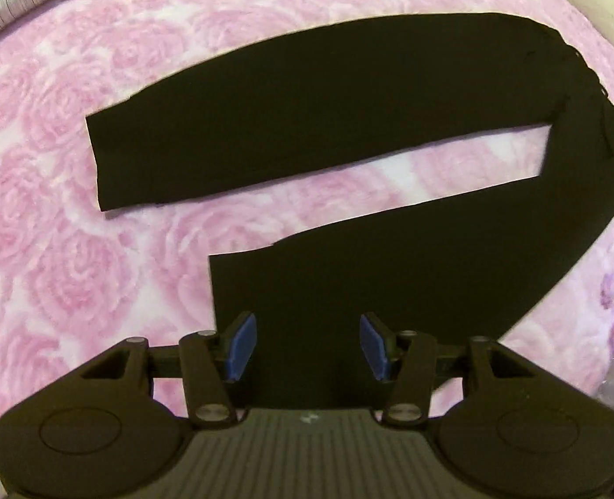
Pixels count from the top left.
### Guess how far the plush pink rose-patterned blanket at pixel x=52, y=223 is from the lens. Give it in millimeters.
246

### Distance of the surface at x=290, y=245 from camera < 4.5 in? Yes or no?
no

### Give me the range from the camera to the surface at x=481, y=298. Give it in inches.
11.0

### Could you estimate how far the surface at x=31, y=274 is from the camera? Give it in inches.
9.2

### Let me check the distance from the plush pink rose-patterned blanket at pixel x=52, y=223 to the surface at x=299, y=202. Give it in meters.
0.241

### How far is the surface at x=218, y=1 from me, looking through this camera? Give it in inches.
13.2

